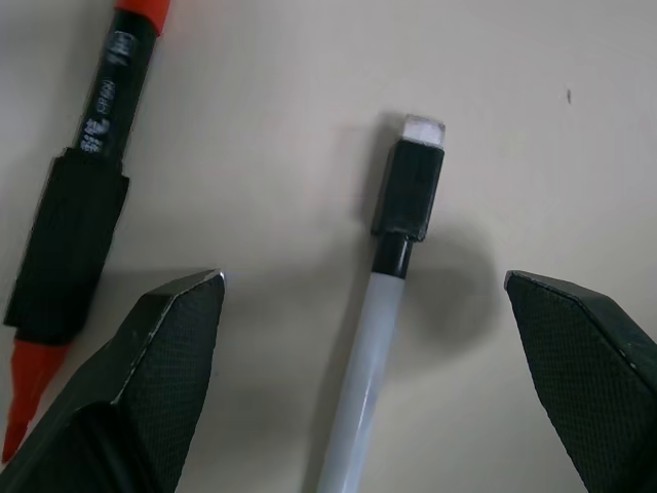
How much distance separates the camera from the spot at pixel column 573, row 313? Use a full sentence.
The spot at pixel column 573, row 313 lies at roughly 0.073 m from the camera.
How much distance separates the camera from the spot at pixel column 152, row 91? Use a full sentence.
The spot at pixel column 152, row 91 lies at roughly 0.110 m from the camera.
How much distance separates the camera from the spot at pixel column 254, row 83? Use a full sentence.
The spot at pixel column 254, row 83 lies at roughly 0.111 m from the camera.
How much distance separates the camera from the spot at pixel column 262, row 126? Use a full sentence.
The spot at pixel column 262, row 126 lies at roughly 0.111 m from the camera.
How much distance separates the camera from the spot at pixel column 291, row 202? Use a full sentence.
The spot at pixel column 291, row 202 lies at roughly 0.110 m from the camera.
